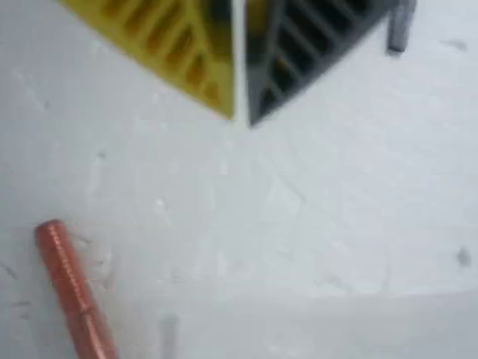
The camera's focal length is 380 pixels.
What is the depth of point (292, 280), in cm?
23.5
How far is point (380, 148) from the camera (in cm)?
23.6
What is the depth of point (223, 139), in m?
0.240
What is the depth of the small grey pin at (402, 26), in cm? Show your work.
Actual size ≈ 1.3 cm
Endpoints: (390, 23), (411, 28)
Apparent size = √((411 − 390)² + (28 − 23)²) = 22 px
Distance = focal length × actual size ÷ apparent size = 380 × 1.3 ÷ 22 = 22.5 cm
